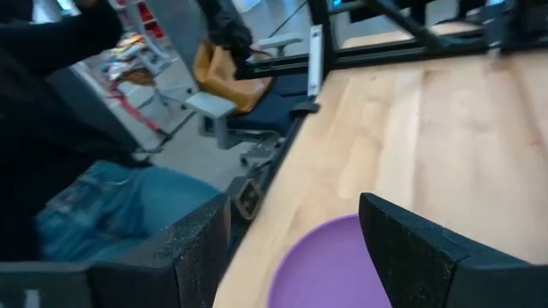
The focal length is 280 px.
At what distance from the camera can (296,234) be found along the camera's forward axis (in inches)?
13.71

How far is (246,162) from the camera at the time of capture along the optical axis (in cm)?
190.7

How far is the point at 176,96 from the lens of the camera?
9.942 feet

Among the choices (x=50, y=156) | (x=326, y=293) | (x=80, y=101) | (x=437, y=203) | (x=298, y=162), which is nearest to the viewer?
(x=326, y=293)

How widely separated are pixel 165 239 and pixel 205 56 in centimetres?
120.4

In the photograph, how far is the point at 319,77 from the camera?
0.60 metres

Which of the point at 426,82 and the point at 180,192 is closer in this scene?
the point at 426,82

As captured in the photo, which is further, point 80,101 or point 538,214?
point 80,101

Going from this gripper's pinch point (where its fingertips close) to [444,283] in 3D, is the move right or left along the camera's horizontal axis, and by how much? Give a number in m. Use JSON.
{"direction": "right", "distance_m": 0.029}

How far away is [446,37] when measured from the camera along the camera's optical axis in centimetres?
56.3

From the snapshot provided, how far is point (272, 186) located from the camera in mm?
426

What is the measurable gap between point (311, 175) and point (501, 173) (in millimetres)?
231

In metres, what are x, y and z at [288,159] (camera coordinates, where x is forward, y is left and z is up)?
(0.463, -0.029, -0.006)

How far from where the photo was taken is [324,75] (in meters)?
0.63

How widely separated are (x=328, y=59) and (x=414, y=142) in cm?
32.3

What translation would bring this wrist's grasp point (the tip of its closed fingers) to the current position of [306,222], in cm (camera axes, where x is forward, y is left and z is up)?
(24.9, -3.5, -6.6)

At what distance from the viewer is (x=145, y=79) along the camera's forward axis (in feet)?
8.47

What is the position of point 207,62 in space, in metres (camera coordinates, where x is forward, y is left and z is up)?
(1.163, 0.264, 0.390)

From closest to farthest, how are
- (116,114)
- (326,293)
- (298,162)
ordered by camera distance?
(326,293), (298,162), (116,114)

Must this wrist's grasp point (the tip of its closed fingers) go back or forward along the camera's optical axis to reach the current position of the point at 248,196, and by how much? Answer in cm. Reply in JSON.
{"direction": "forward", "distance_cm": 26.8}

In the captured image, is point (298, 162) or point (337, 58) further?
point (337, 58)

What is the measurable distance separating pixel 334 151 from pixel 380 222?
360mm

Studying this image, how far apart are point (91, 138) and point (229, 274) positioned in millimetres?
518

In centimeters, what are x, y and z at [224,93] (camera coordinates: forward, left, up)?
(114.1, 18.8, 25.5)

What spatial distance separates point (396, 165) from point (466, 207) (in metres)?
0.10

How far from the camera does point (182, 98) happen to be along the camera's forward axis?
292.7cm

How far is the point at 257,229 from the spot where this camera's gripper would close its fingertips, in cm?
27.6
